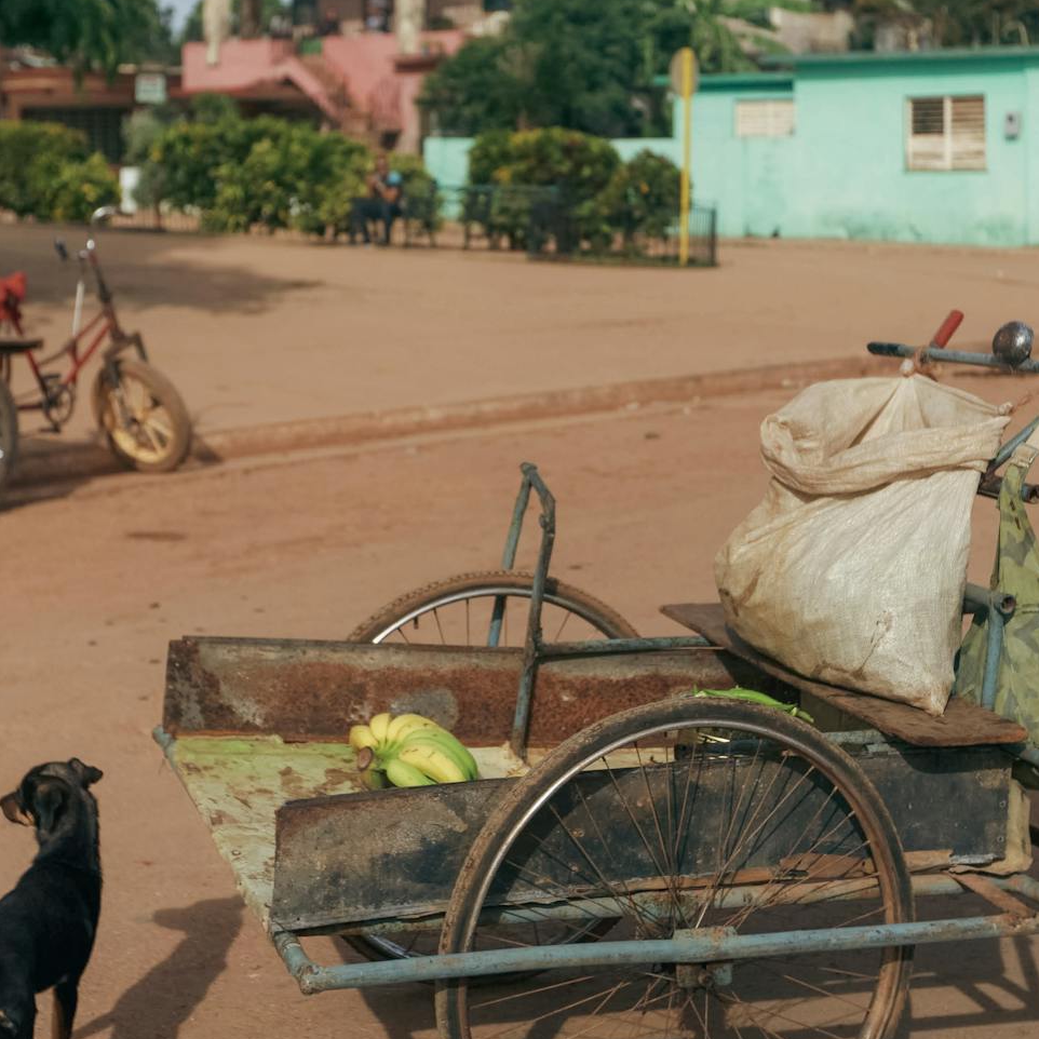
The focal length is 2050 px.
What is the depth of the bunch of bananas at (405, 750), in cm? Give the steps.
Opposite edges: (363, 769), (474, 758)
True size ≈ 22.1 cm
Size in the image = sqrt((474 - 363)^2 + (769 - 758)^2) = 112 px
Distance = focal length * true size / size in the image = 2050 * 22.1 / 112 = 404.5 cm
